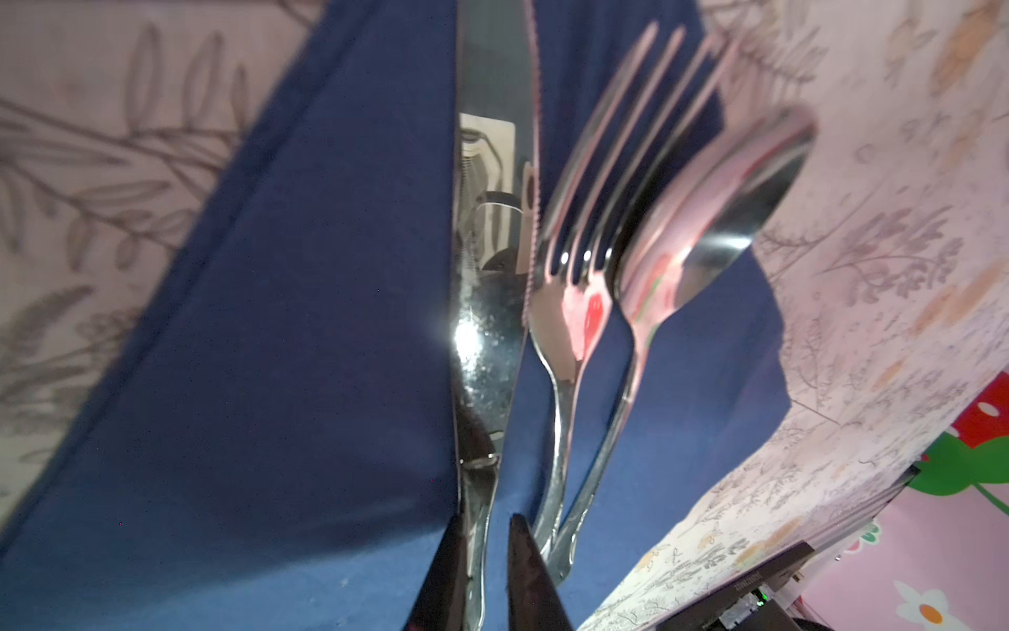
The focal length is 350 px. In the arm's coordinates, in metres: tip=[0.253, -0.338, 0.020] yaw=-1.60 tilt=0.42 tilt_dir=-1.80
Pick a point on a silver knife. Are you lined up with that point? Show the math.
Silver knife: at (481, 150)
Where the gripper would land: (482, 524)
Error right in the picture ≈ 0.002 m
Error up in the picture ≈ 0.086 m
Picture right, in the arm's axes = (cos(yaw), sin(yaw)) = (cos(-1.60), sin(-1.60)) = (-0.029, -1.000)
Picture up, in the arm's axes = (-sin(yaw), cos(yaw)) = (1.000, -0.029)
Move = error right × picture right + error up × picture up = 0.002 × (-0.029, -1.000) + 0.086 × (1.000, -0.029) = (0.086, -0.004) m
New position = tip + move = (0.253, -0.338) + (0.086, -0.004) = (0.339, -0.342) m
Length of the move = √(0.086² + (-0.004)²) = 0.086 m
Lined up (within 0.02 m)? 0.086 ≥ 0.02, so no
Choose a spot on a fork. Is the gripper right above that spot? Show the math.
Fork: at (569, 294)
Where the gripper would land: (482, 524)
Error right in the picture ≈ 0.021 m
Error up in the picture ≈ 0.060 m
Picture right, in the arm's axes = (cos(yaw), sin(yaw)) = (cos(-1.60), sin(-1.60)) = (-0.029, -1.000)
Picture up, in the arm's axes = (-sin(yaw), cos(yaw)) = (1.000, -0.029)
Move = error right × picture right + error up × picture up = 0.021 × (-0.029, -1.000) + 0.060 × (1.000, -0.029) = (0.059, -0.023) m
New position = tip + move = (0.253, -0.338) + (0.059, -0.023) = (0.312, -0.361) m
Length of the move = √(0.059² + (-0.023)²) = 0.063 m
Lined up (within 0.02 m)? 0.063 ≥ 0.02, so no
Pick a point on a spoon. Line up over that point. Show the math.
Spoon: at (706, 217)
Where the gripper would land: (482, 524)
Error right in the picture ≈ 0.041 m
Error up in the picture ≈ 0.075 m
Picture right, in the arm's axes = (cos(yaw), sin(yaw)) = (cos(-1.60), sin(-1.60)) = (-0.029, -1.000)
Picture up, in the arm's axes = (-sin(yaw), cos(yaw)) = (1.000, -0.029)
Move = error right × picture right + error up × picture up = 0.041 × (-0.029, -1.000) + 0.075 × (1.000, -0.029) = (0.074, -0.043) m
New position = tip + move = (0.253, -0.338) + (0.074, -0.043) = (0.327, -0.381) m
Length of the move = √(0.074² + (-0.043)²) = 0.086 m
Lined up before the move (within 0.02 m)? 0.086 ≥ 0.02, so no
